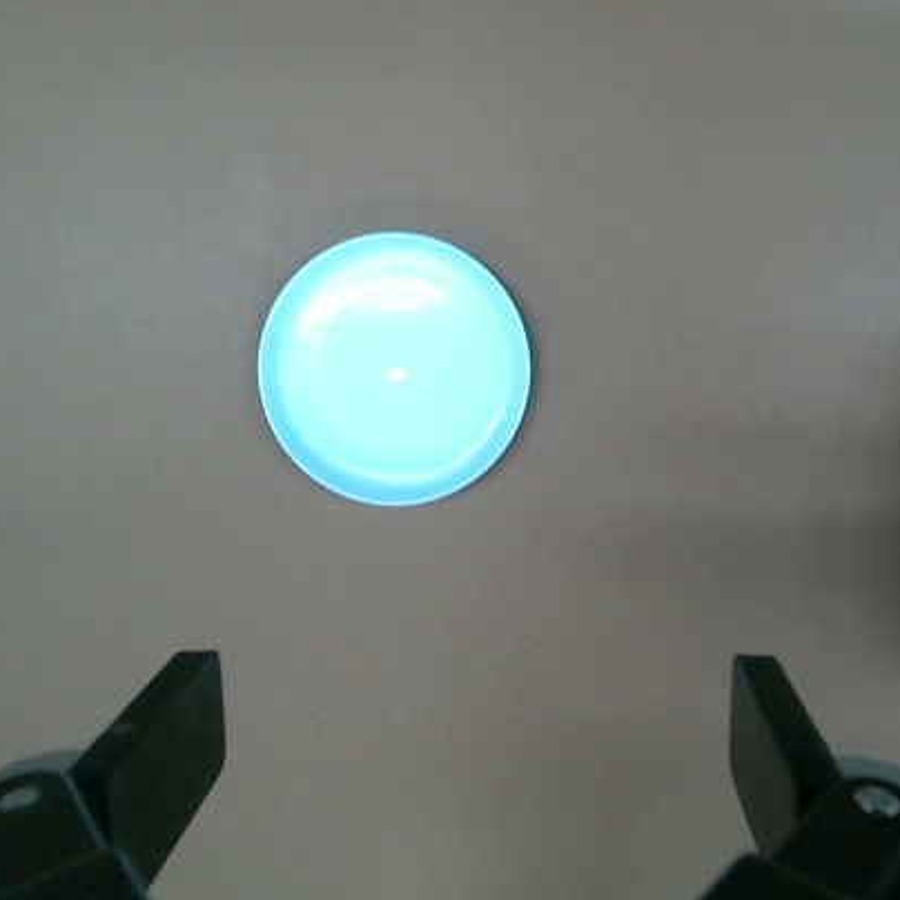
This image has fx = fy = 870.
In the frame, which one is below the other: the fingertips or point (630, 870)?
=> point (630, 870)
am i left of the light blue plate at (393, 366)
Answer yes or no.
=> no
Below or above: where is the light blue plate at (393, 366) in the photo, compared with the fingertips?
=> above
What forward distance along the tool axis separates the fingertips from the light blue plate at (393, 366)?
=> approximately 43.9 centimeters
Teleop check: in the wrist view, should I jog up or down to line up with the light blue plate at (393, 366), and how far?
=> up: 3.1 centimeters
